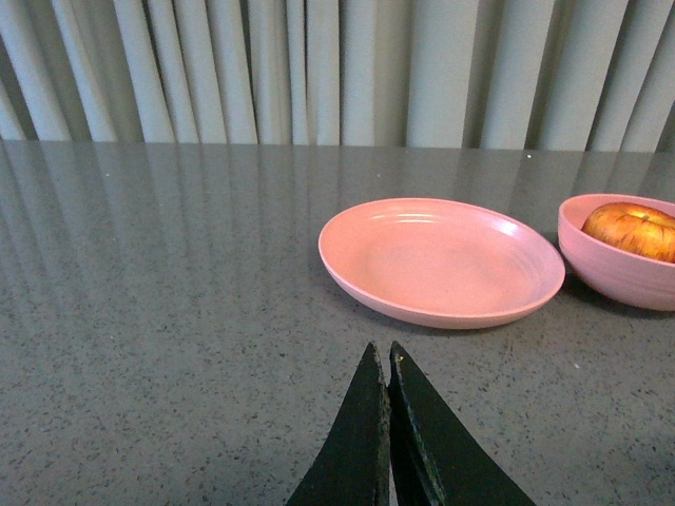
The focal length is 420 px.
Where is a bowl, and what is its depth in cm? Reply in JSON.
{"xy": [634, 279], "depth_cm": 28.8}
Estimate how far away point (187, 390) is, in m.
0.245
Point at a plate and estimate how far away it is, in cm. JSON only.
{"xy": [432, 263], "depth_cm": 36.7}
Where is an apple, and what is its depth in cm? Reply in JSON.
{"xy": [638, 229], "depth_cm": 30.3}
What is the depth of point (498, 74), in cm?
67.0
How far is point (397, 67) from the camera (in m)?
0.677
